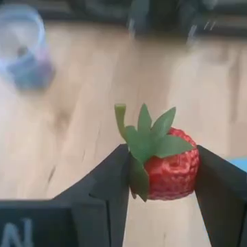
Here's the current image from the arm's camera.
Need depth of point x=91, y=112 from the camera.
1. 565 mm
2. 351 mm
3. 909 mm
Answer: 2.
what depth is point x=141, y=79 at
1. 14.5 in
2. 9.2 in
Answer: 1.
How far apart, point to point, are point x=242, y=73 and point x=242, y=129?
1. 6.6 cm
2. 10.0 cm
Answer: 2.
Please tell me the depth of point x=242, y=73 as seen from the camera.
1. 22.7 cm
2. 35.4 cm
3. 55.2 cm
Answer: 2.
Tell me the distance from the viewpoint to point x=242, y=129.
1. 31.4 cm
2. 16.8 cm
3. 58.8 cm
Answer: 1.
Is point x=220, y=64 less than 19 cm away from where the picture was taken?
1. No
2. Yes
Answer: 1.
